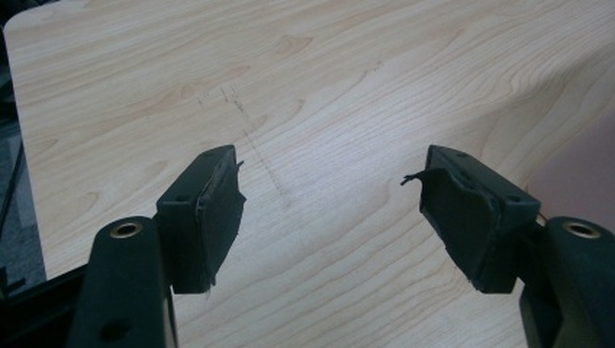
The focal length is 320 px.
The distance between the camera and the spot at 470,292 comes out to 19 centimeters.
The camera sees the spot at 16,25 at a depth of 30 centimeters.
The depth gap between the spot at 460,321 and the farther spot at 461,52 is 10 centimeters.
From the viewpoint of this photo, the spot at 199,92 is 26 centimeters away.
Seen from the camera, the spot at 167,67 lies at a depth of 28 centimeters.
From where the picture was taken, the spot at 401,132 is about 24 centimeters away.
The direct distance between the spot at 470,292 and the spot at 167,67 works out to 29 centimeters.
